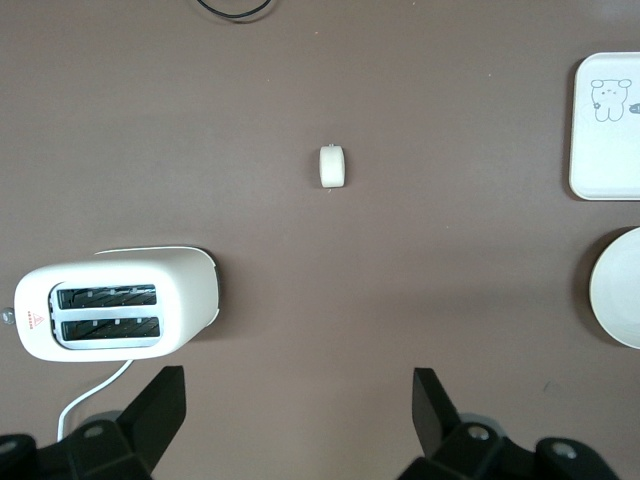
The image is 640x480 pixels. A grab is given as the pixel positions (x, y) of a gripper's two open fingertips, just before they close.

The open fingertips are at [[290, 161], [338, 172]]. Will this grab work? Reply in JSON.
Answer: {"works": false, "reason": "finger_hits_object"}

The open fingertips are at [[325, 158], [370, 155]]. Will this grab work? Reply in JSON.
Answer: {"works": false, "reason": "finger_hits_object"}

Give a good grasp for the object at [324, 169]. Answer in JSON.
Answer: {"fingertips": [[314, 167], [349, 167]]}

